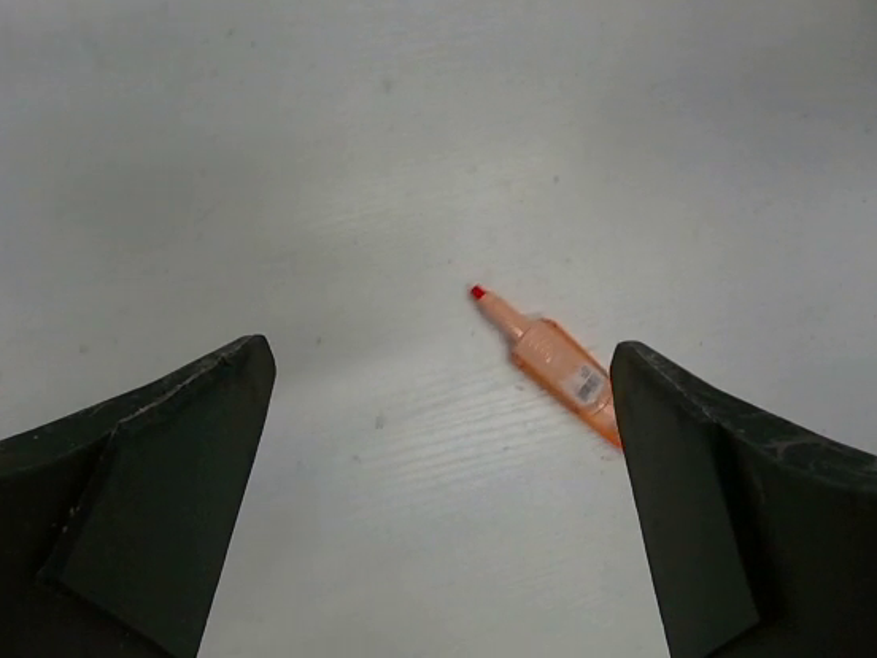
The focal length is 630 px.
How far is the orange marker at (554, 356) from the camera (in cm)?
28.6
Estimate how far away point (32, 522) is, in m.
0.07
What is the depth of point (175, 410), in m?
0.10
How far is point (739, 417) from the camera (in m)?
0.09
